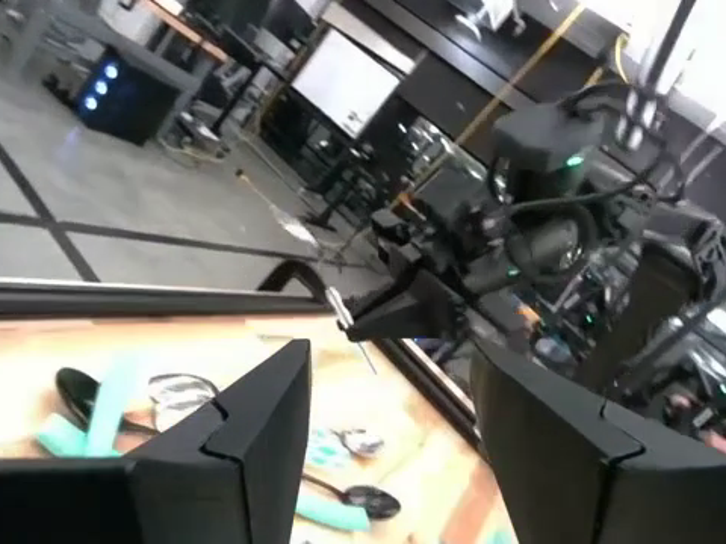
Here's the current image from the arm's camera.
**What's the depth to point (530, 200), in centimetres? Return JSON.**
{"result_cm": 36.7}

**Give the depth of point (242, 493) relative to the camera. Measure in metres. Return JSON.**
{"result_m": 0.059}

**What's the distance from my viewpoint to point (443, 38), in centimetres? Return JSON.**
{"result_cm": 503.9}

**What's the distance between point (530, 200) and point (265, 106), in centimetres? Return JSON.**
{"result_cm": 563.4}

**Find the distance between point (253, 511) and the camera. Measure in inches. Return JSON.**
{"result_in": 2.5}

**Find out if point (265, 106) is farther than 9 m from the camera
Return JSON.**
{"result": false}

